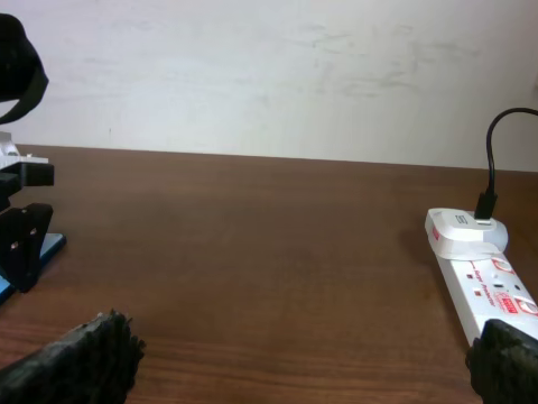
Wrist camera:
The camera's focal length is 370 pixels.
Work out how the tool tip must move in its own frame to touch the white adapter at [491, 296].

158 mm to the right / 133 mm down / 179 mm forward

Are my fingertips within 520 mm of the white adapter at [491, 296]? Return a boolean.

true

